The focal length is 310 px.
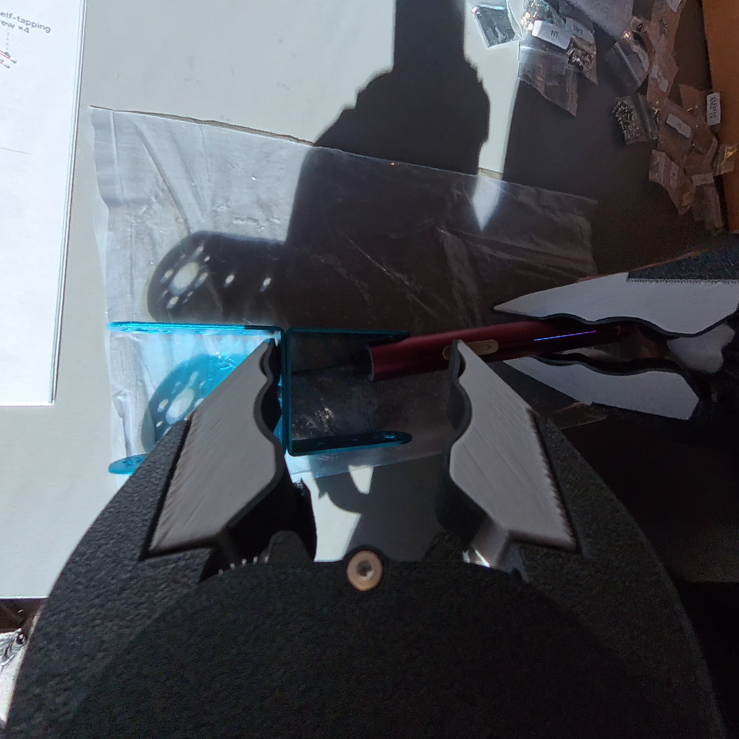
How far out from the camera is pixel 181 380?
0.14 metres

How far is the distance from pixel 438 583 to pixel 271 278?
14.8cm

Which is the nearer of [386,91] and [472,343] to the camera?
[472,343]

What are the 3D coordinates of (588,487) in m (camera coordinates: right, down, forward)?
(0.049, 0.027, 0.070)

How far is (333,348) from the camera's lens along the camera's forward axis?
0.17 meters

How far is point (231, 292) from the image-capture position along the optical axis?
0.15m

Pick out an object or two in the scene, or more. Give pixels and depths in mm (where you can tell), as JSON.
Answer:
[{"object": "printed instruction sheet", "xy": [32, 199], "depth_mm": 125}, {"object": "clear plastic bag", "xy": [400, 241]}, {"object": "screwdriver", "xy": [411, 352], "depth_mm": 149}, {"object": "blue metal U-bracket", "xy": [347, 442], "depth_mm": 152}]

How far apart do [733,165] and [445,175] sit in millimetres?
336

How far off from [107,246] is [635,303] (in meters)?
0.24

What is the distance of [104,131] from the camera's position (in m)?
0.14

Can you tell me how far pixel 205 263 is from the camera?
5.79 inches

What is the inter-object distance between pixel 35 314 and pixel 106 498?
0.261ft

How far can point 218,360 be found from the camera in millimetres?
143

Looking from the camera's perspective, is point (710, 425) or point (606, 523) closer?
point (606, 523)

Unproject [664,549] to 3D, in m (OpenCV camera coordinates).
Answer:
(0.244, 0.149, 0.257)

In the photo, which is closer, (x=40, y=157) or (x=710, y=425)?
(x=40, y=157)

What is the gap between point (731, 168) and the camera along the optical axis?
1.001ft

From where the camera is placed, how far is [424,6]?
199 millimetres
